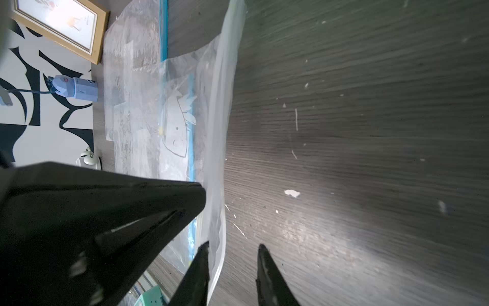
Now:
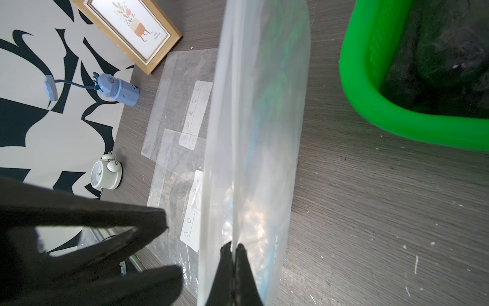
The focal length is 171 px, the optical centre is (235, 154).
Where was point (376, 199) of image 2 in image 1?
[255, 68]
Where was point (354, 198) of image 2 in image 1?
[239, 80]
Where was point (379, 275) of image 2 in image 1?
[270, 151]
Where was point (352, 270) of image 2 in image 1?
[250, 159]
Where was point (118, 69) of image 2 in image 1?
[81, 74]
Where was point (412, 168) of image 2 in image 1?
[276, 10]
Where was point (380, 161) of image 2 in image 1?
[251, 23]
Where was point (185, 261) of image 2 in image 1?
hidden
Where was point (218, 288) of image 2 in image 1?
on the gripper
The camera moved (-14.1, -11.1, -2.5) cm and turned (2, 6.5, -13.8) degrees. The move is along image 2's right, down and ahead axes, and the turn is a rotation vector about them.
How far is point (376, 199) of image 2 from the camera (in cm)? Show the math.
In image 1: (255, 68)
Lens distortion: small, but non-square pixels can throw off triangulation
Depth ≈ 19.0 cm
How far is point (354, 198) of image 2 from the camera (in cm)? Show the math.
In image 1: (239, 80)
Lens distortion: small, but non-square pixels can throw off triangulation
Depth ≈ 20.2 cm
